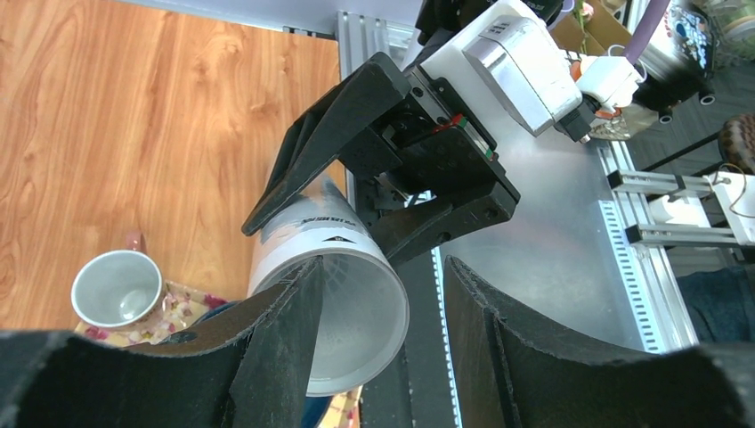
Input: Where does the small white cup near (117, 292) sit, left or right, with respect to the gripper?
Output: left
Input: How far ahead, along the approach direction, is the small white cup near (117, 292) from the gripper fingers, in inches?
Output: 4.0
